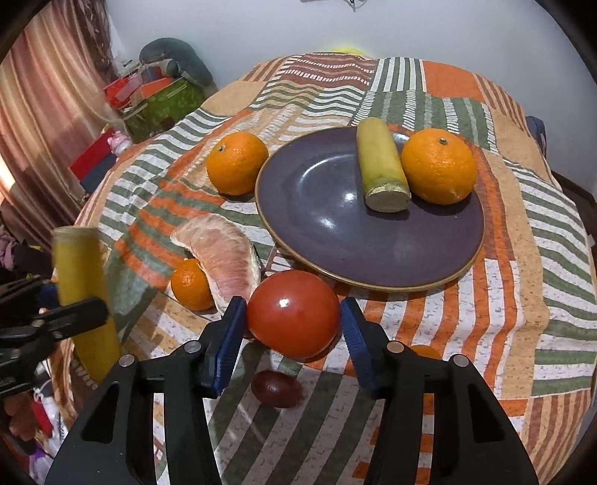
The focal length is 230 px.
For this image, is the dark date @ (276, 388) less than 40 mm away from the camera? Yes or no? no
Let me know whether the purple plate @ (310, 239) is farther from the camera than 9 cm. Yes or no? yes
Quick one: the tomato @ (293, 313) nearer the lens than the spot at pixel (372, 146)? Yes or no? yes
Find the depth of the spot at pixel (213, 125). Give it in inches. approx. 12.9 in
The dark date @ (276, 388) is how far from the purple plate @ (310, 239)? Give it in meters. approx. 0.095 m
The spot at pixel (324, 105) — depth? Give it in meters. approx. 0.297 m
